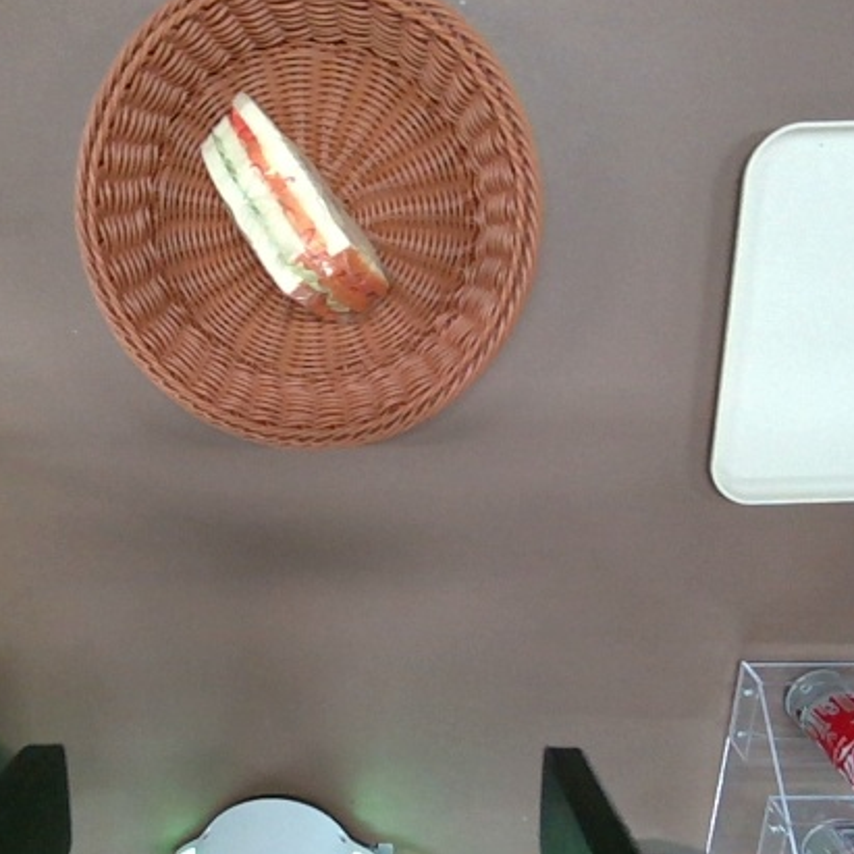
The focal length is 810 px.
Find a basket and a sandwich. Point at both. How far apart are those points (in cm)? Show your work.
Basket: pixel (179, 348), depth ≈ 55.7 cm
Sandwich: pixel (296, 198), depth ≈ 45.5 cm
Offset across the image ≈ 11.1 cm
Depth offset = 55.7 - 45.5 = 10.2 cm
Distance = √(offset across the image² + depth offset²) = √(11.1² + 10.2²) = 15.1 cm
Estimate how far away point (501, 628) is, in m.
0.664
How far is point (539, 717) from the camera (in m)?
0.694
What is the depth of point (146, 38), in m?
0.468
